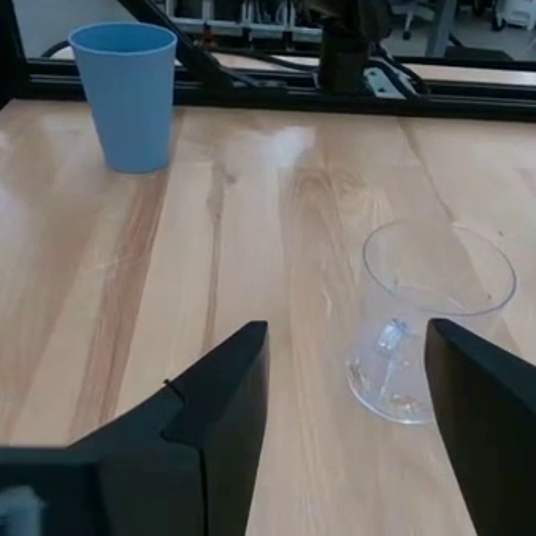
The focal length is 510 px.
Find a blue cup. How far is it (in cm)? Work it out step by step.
Location: (141, 124)
Opposite edges: (122, 22), (122, 172)
Size in the image = 172 - 22 = 150 px
Actual size: about 12.2 cm
Depth = focal length * actual size / size in the image = 510 * 12.2 / 150 = 41.5 cm
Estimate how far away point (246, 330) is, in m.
0.099
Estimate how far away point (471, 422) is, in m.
0.083
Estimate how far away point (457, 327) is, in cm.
10.0
